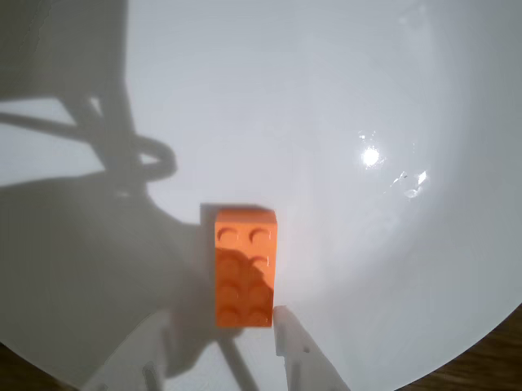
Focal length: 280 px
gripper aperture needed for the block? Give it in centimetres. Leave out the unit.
1.8
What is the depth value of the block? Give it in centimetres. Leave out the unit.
8.5
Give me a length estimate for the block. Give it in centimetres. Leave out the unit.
3.8
